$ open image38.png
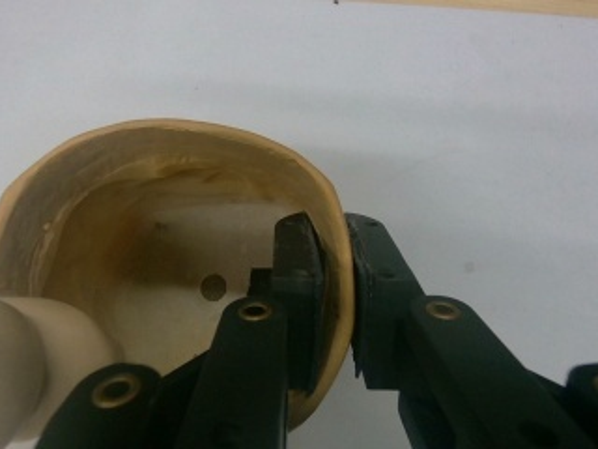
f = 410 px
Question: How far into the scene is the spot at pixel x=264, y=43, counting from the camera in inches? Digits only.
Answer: 7.3

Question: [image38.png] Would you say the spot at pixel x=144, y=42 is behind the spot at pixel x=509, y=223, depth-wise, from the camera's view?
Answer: Yes

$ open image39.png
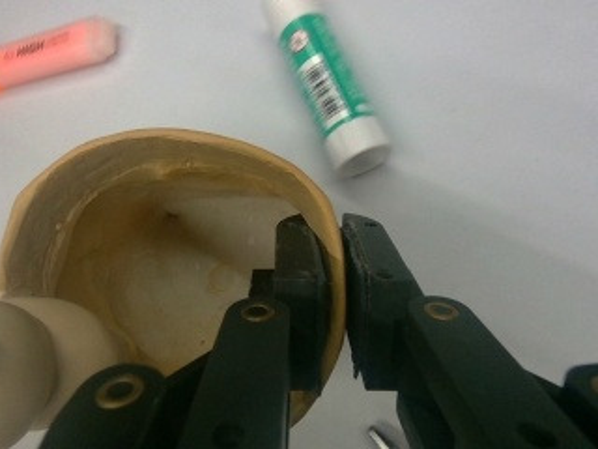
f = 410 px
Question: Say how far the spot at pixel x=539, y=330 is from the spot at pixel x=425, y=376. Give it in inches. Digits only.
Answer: 4.4

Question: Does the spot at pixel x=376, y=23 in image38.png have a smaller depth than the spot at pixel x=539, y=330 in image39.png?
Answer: No

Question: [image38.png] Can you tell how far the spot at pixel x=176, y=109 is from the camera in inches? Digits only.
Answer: 7.0

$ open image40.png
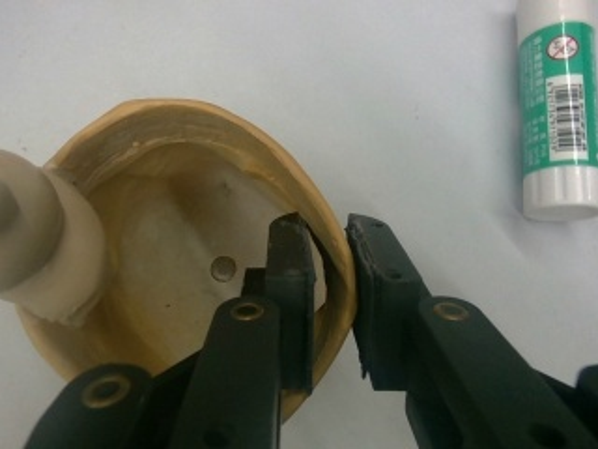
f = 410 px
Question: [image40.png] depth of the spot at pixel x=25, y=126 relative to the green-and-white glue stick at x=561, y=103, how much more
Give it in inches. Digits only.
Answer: 1.3

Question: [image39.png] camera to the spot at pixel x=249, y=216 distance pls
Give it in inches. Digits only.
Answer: 6.0

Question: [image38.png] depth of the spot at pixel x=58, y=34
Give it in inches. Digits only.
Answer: 7.6

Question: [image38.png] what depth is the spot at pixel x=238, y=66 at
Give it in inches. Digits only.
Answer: 7.2

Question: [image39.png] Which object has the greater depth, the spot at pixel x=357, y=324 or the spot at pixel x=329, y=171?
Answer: spot at pixel x=329, y=171

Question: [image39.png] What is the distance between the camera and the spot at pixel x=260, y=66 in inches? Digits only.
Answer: 8.1

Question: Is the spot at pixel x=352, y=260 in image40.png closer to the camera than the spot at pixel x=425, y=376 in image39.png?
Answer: No

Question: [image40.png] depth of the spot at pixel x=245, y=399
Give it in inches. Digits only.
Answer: 2.1

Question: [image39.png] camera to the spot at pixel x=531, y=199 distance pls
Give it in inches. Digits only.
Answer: 6.3

